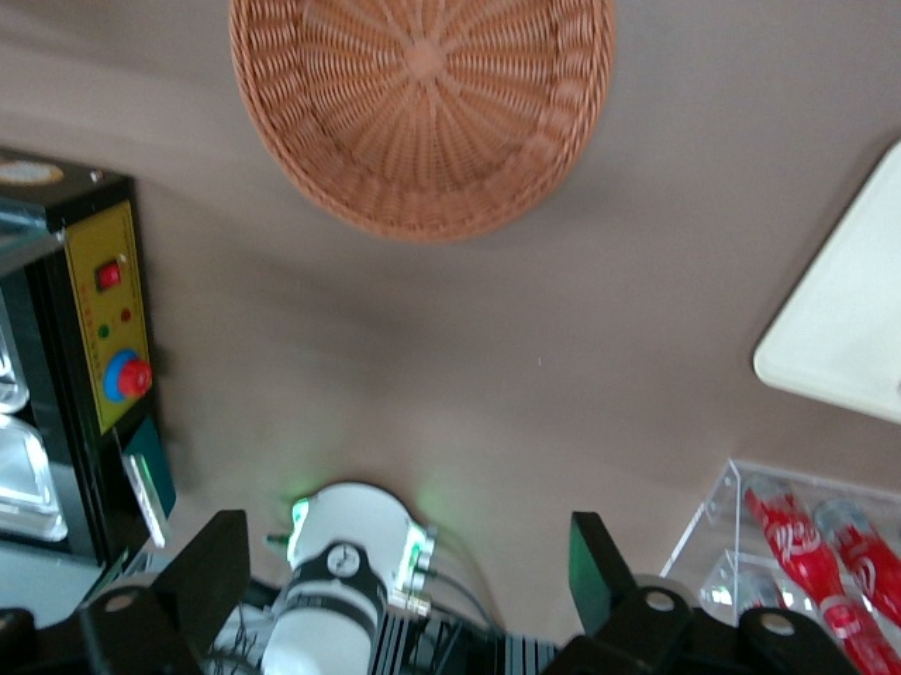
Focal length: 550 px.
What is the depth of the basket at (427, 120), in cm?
44.8
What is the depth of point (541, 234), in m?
0.530
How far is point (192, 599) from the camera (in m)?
0.117
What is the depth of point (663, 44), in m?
0.438
